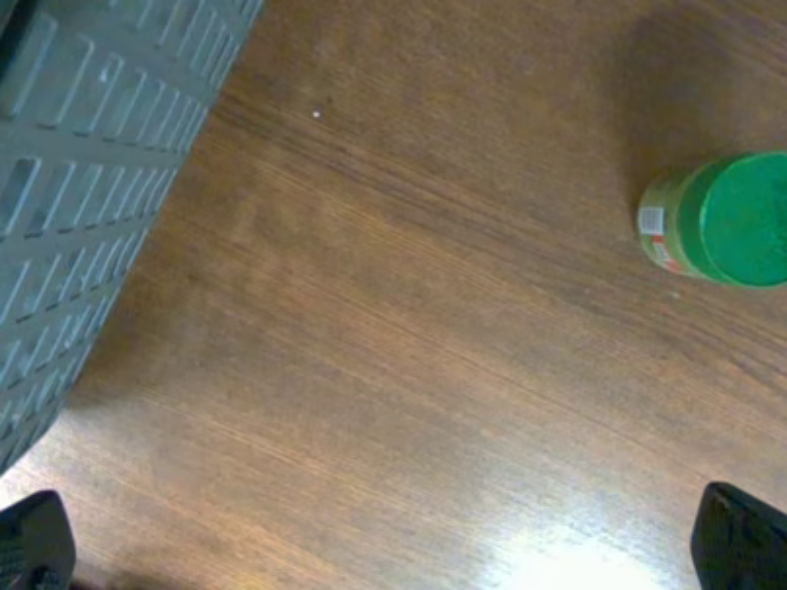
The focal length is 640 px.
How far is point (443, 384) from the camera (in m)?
0.401
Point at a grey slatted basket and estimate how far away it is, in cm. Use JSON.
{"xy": [10, 197], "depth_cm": 18.3}
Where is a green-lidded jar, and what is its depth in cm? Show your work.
Pixel: (739, 219)
Edge pixels: (736, 156), (736, 285)
Apparent size = 285 - 156 = 129 px
Physical size: about 6.2 cm
Depth = focal length * physical size / apparent size = 640 * 6.2 / 129 = 30.8 cm
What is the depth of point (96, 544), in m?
0.420
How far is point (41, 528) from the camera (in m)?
0.088
